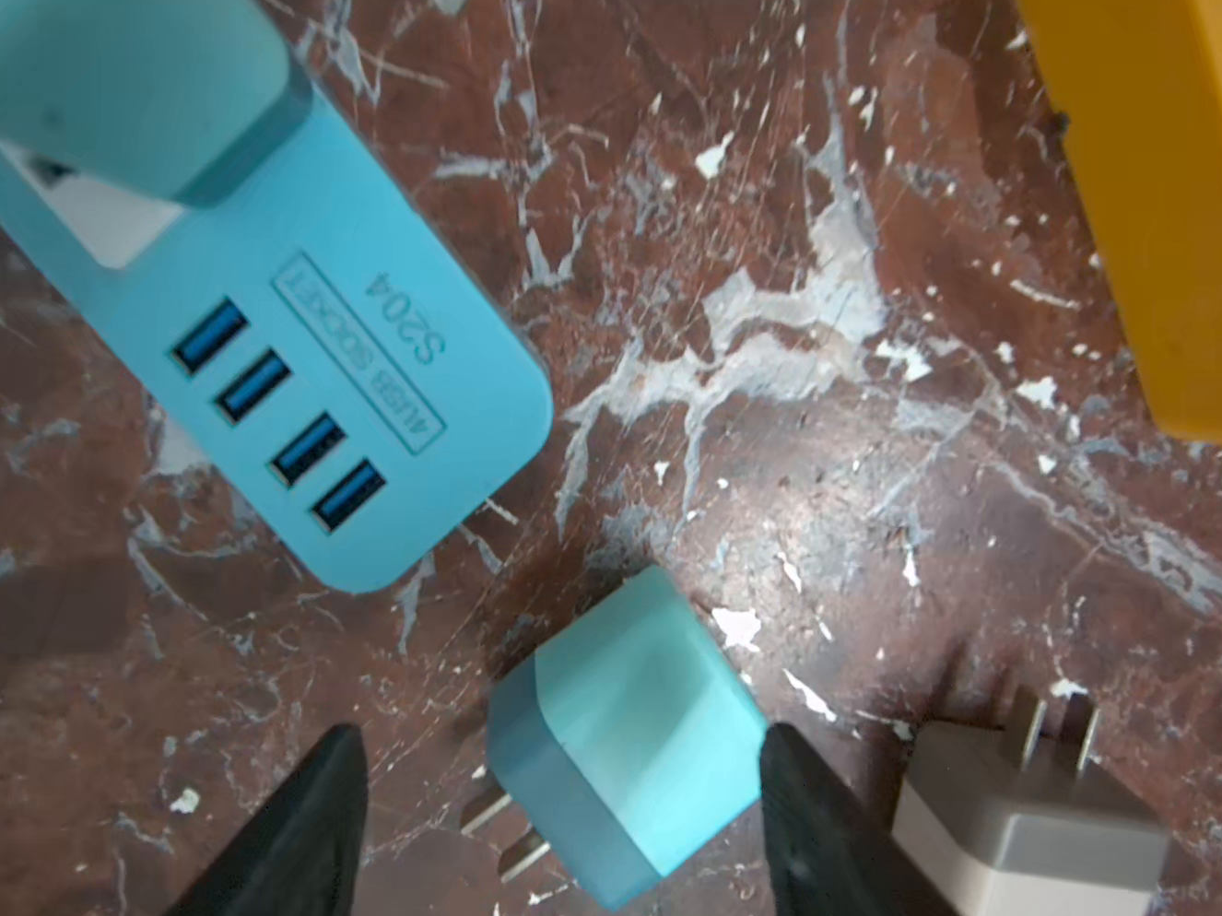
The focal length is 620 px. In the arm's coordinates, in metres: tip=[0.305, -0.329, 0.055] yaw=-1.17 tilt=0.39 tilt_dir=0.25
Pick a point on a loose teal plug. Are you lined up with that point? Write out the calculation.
Loose teal plug: at (627, 738)
Where the gripper would land: (557, 679)
Gap right in the image: about 0.013 m
Gap up in the image: about -0.010 m
Image right, in the arm's axes = (cos(yaw), sin(yaw)) = (cos(-1.17), sin(-1.17)) = (0.390, -0.921)
Image up, in the arm's axes = (-sin(yaw), cos(yaw)) = (0.921, 0.390)
Move = gap right * image right + gap up * image up = 0.013 * (0.390, -0.921) + (-0.010) * (0.921, 0.390) = (-0.004, -0.016) m
New position = tip + move = (0.305, -0.329) + (-0.004, -0.016) = (0.301, -0.345) m
Distance to move = sqrt((-0.004)^2 + (-0.016)^2) = 0.016 m
Lined up (within 0.02 m)? 0.016 < 0.02, so yes
